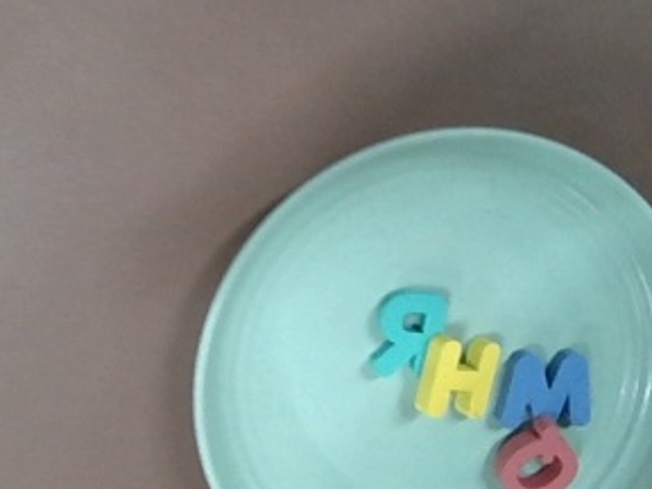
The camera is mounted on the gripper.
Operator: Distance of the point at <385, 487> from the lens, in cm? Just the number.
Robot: 36.0
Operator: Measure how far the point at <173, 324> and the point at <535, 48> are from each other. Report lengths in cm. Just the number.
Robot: 17.5
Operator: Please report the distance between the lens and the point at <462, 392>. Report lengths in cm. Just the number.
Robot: 35.0
